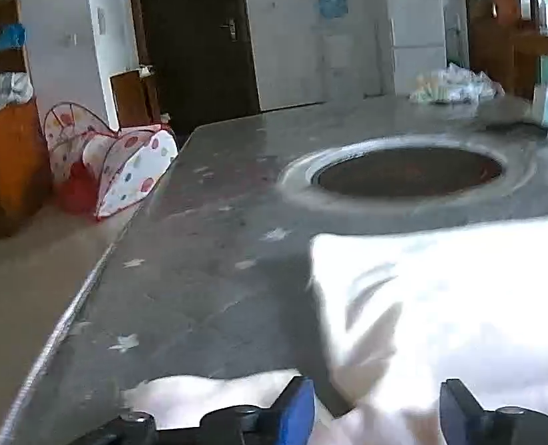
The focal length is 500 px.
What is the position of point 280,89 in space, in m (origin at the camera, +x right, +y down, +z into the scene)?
(0.025, -1.225, 4.491)

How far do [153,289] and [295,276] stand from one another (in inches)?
4.77

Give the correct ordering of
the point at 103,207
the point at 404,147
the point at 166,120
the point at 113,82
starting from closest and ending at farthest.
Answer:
the point at 404,147 → the point at 103,207 → the point at 113,82 → the point at 166,120

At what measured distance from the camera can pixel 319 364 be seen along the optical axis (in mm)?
273

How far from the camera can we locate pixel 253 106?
4588 mm

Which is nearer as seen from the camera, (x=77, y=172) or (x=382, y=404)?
(x=382, y=404)

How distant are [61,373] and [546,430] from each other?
0.32 meters

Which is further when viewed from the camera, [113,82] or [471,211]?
[113,82]

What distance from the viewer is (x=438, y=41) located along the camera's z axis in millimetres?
3865

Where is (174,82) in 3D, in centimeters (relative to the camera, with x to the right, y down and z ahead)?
(-97.1, -131.4, 450.6)

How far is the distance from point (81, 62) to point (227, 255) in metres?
3.57

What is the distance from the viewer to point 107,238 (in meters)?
2.60

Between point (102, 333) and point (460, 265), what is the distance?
269mm

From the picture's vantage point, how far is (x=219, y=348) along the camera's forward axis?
308mm

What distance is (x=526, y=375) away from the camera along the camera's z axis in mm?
218

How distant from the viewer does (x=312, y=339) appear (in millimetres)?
299

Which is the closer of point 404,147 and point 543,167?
point 543,167

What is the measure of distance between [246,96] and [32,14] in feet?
7.01

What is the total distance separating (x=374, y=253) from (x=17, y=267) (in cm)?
263.2

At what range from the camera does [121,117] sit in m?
3.85

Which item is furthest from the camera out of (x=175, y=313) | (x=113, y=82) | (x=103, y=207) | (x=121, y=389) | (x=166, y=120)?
(x=166, y=120)

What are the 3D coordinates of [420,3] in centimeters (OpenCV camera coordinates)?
(114.0, -186.4, 374.7)

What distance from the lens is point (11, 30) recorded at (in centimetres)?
320.4
